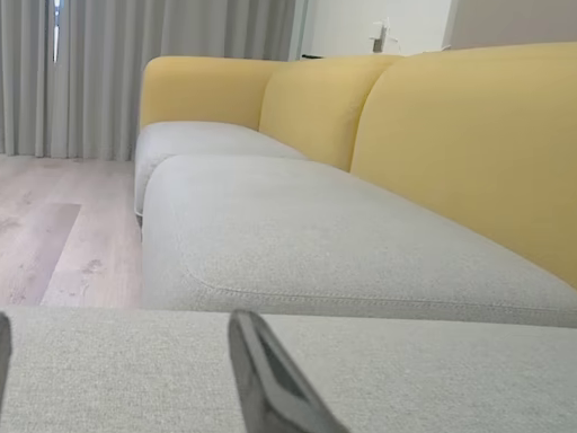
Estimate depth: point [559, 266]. 0.96 meters
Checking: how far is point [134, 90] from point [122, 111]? 0.15 meters
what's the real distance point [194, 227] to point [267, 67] 2.18 meters
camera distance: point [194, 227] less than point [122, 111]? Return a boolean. True
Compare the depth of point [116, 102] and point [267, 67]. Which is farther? Point [116, 102]
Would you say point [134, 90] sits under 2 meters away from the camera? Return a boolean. False
